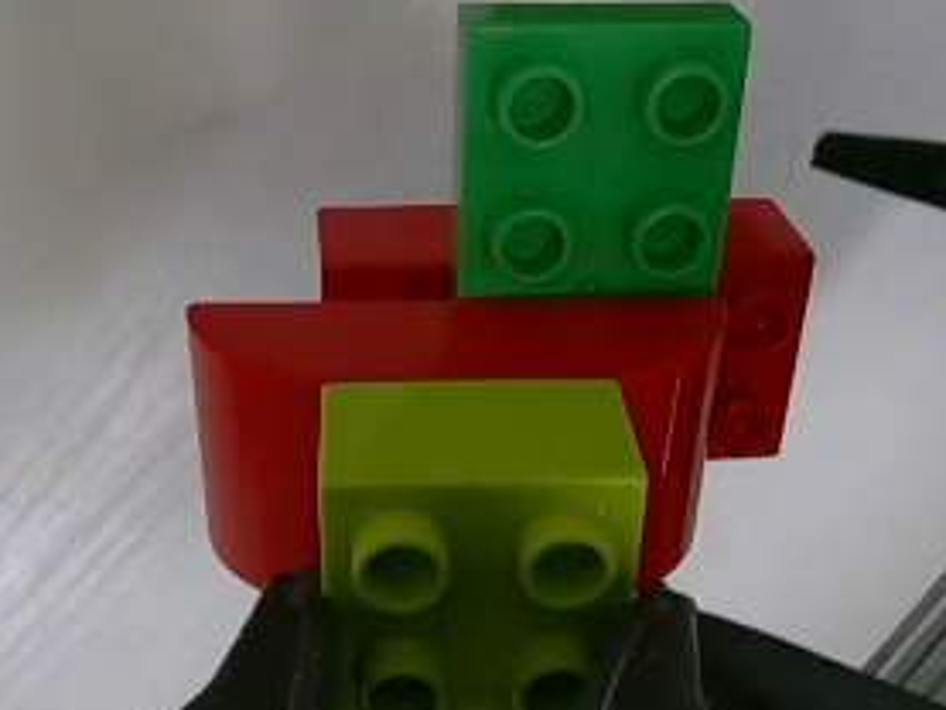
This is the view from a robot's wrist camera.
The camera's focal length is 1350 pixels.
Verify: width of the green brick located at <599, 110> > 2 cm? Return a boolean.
true

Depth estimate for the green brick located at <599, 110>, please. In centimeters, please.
It's 14.8 cm away.

